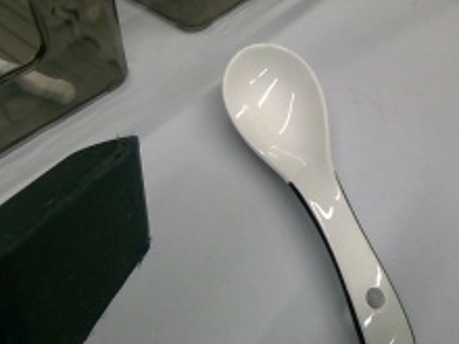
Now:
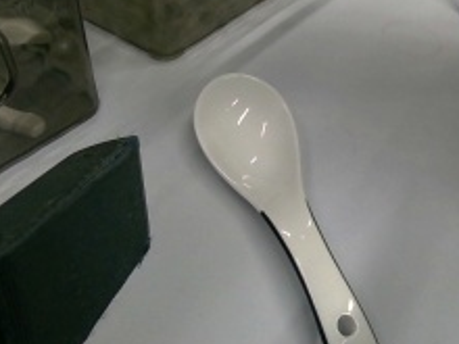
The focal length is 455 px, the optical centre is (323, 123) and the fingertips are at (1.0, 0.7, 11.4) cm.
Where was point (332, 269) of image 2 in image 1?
[361, 242]
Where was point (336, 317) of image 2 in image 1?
[365, 290]
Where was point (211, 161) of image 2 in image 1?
[240, 131]
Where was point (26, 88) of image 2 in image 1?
[56, 55]
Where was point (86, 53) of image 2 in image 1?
[115, 21]
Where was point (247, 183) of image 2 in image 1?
[275, 154]
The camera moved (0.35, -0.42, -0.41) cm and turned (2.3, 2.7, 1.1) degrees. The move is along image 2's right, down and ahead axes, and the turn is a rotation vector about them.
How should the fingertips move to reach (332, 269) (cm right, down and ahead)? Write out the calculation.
Match in image 1: (361, 242)
Lens distortion: small
Without the rotation = (361, 242) rotated by (-2.3, -2.7, -1.1) degrees = (342, 261)
Parallax in x = 342 − 332 = 10 px
Pixels from centre = 342 − 323 = 19 px
Depth = (focal length × move right − pixels from centre × move ahead) / parallax = (455 × 0.35 − 19 × (-0.41)) / 10 = (159.25 − (-7.79)) / 10 = 167.04 / 10 = 16.7 cm
Right of the camera = (x − centre x) × depth / focal length = (332 − 323) × 16.7 / 455 = 0.3 cm
Down from the camera = (y − centre y) × depth / focal length = (269 − 123) × 16.7 / 455 = 5.4 cm
Offset = (right, down, depth) − fingertips = (0.3, 5.4, 16.7) − (1.0, 0.7, 11.4) = (-0.7, 4.7, 5.3) cm
Between the fingers? no
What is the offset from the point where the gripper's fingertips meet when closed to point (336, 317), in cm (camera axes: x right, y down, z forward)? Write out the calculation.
Match in image 1: (365, 290)
Lens distortion: small
Without the rotation = (365, 290) rotated by (-2.3, -2.7, -1.1) degrees = (347, 310)
Parallax in x = 347 − 336 = 11 px
Pixels from centre = 347 − 323 = 24 px
Depth = (focal length × move right − pixels from centre × move ahead) / parallax = (455 × 0.35 − 24 × (-0.41)) / 11 = (159.25 − (-9.84)) / 11 = 169.09 / 11 = 15.4 cm
Right of the camera = (x − centre x) × depth / focal length = (336 − 323) × 15.4 / 455 = 0.4 cm
Down from the camera = (y − centre y) × depth / focal length = (317 − 123) × 15.4 / 455 = 6.6 cm
Offset = (right, down, depth) − fingertips = (0.4, 6.6, 15.4) − (1.0, 0.7, 11.4) = (-0.6, 5.9, 4.0) cm
Between the fingers? no
